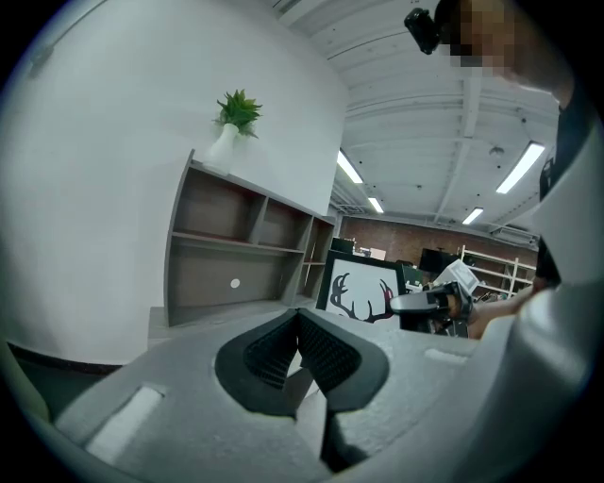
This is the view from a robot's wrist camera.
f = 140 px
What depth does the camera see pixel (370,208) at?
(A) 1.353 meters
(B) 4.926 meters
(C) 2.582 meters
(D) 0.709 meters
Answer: (B) 4.926 meters
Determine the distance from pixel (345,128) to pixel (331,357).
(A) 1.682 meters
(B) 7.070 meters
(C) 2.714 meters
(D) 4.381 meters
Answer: (C) 2.714 meters
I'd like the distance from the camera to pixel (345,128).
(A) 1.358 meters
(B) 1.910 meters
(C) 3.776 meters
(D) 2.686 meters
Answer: (B) 1.910 meters
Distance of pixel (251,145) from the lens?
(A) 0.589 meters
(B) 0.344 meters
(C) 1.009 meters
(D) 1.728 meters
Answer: (A) 0.589 meters
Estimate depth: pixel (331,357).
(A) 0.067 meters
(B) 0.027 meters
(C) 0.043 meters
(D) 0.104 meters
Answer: (A) 0.067 meters
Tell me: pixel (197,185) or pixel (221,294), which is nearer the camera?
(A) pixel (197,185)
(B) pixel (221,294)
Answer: (A) pixel (197,185)
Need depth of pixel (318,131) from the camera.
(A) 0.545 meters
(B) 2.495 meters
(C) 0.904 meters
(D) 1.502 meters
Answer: (C) 0.904 meters
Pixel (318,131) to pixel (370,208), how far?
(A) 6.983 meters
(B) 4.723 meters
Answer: (B) 4.723 meters
